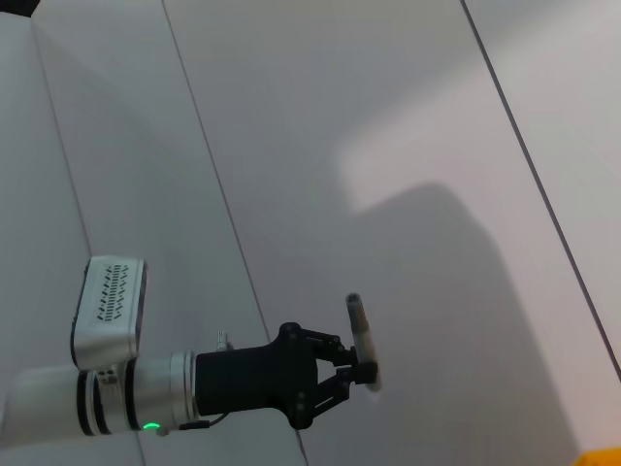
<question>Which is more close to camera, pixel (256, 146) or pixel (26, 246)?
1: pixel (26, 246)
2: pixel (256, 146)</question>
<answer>2</answer>
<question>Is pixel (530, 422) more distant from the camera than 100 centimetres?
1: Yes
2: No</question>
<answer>2</answer>
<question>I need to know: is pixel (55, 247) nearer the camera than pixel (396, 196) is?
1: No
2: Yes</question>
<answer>1</answer>
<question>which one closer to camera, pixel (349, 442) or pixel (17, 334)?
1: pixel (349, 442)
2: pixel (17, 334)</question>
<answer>1</answer>
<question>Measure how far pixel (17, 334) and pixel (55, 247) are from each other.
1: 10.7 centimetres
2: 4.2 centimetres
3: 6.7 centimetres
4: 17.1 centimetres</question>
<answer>4</answer>
